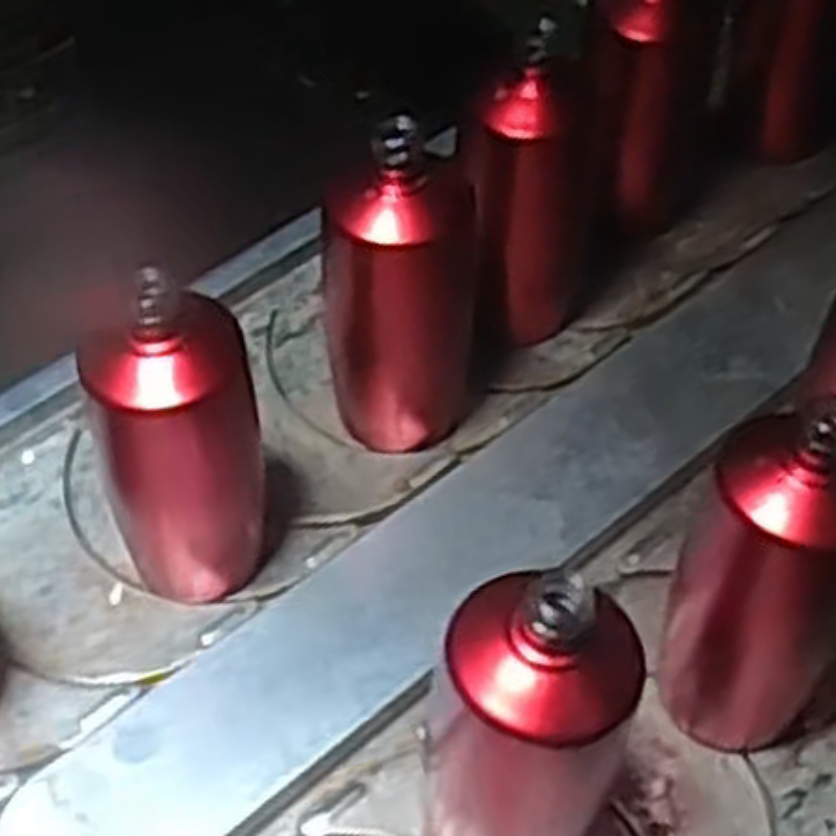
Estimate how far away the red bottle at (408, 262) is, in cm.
79.5
